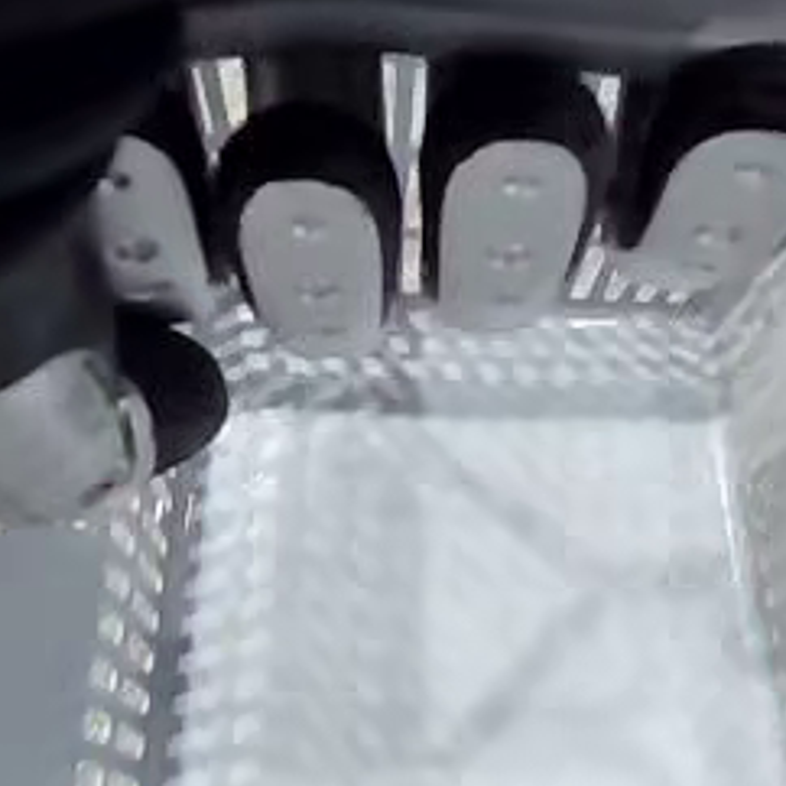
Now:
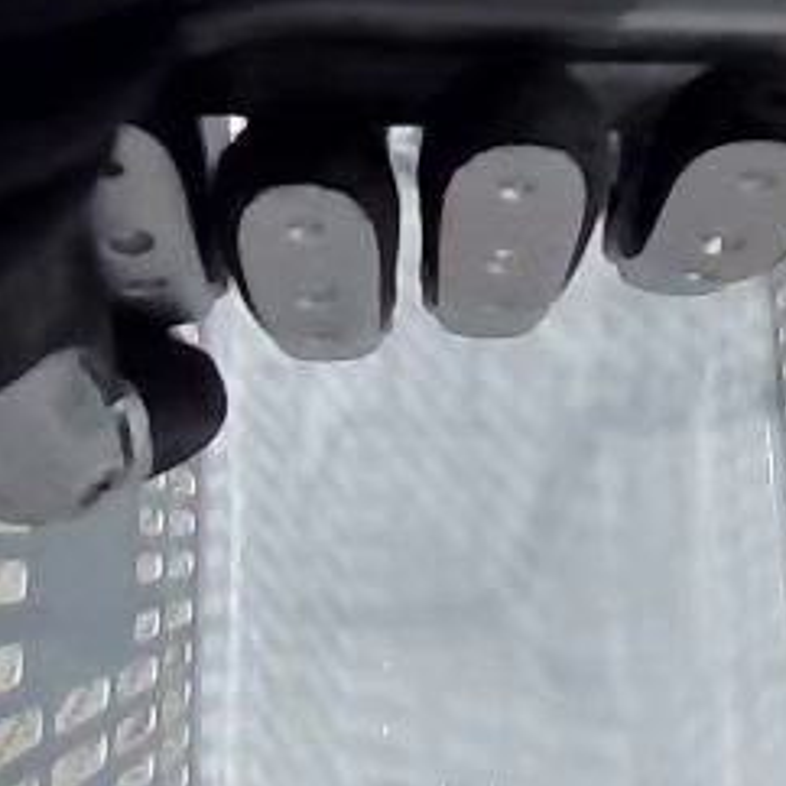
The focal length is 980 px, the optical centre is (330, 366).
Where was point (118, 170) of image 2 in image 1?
on the gripper
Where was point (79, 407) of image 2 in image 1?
on the gripper
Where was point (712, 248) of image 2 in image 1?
on the gripper
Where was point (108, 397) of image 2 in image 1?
on the gripper
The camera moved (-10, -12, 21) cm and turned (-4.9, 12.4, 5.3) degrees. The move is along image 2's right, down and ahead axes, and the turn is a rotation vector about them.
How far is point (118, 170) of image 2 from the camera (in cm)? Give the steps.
Match in image 1: it moves with the camera, so can't triangulate
Estimated depth ≈ 8.0 cm
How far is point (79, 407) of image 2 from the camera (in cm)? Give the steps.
Match in image 1: it moves with the camera, so can't triangulate
Estimated depth ≈ 8.8 cm
